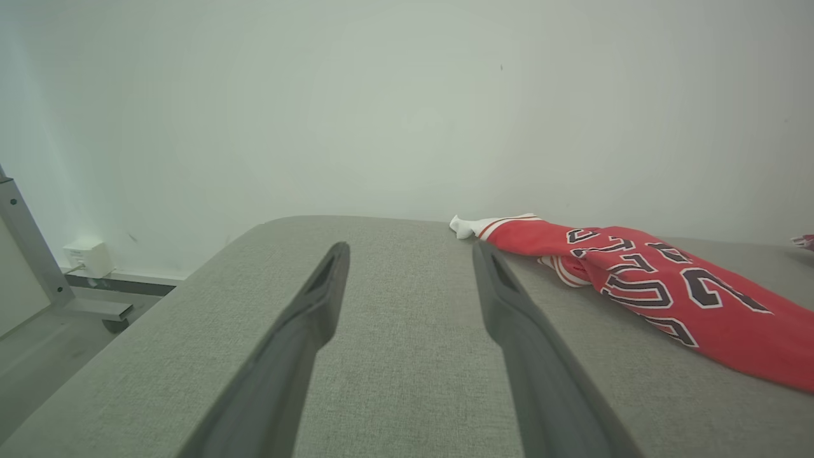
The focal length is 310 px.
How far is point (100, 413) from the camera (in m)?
0.209
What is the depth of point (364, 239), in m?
0.430
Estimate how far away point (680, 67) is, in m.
0.528
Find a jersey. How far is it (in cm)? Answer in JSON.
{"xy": [731, 324], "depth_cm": 24.4}
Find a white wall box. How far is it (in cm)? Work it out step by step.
Position in the image: (86, 257)
Opposite edges: (81, 239), (99, 278)
Size in pixels = sqrt((99 - 81)^2 + (278 - 239)^2) = 43 px
Actual size ≈ 10.7 cm
Distance from the camera = focal length * actual size / size in pixels = 310 * 10.7 / 43 = 77.1 cm
